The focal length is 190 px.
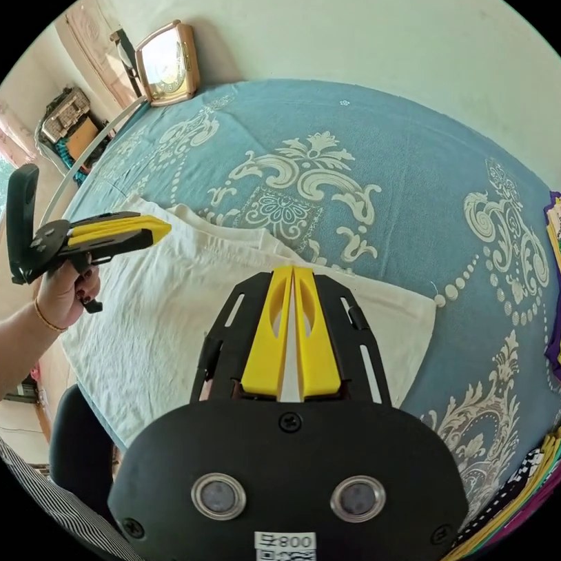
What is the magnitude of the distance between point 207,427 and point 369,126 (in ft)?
1.747

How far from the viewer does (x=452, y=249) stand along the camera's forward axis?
228 millimetres

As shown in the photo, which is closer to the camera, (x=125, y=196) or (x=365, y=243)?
(x=365, y=243)

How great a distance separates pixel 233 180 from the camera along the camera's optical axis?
0.355 meters

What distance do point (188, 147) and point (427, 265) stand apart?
2.101 feet

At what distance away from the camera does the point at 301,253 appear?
11.08 inches

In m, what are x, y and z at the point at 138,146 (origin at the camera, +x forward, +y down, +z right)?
(0.553, -0.541, -0.599)

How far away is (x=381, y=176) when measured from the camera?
0.288 metres

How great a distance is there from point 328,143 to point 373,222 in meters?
0.212

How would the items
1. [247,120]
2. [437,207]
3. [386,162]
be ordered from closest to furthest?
[437,207] < [386,162] < [247,120]

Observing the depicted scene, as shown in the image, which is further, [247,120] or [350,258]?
[247,120]

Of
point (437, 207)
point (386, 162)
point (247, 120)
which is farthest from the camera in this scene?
point (247, 120)

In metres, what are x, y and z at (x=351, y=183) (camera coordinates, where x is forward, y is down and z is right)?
(0.297, -0.169, 0.123)

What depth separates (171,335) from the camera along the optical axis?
0.281 metres

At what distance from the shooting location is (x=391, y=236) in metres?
0.259

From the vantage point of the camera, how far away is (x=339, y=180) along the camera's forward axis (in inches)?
11.94

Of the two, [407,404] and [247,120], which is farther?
[247,120]

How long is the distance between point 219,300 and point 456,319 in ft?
1.157

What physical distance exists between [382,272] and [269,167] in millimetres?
286

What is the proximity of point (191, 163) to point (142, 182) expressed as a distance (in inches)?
7.46

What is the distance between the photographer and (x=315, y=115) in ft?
1.205

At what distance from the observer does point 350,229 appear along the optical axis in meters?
0.276

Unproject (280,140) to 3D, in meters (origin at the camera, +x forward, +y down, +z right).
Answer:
(0.361, -0.309, -0.004)
